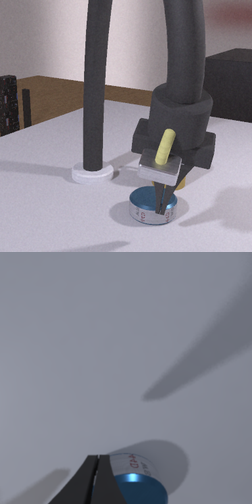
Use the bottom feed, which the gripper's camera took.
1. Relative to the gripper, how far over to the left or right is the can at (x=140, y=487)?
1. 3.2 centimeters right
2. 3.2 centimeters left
1
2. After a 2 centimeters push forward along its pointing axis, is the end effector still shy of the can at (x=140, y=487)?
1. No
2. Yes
2
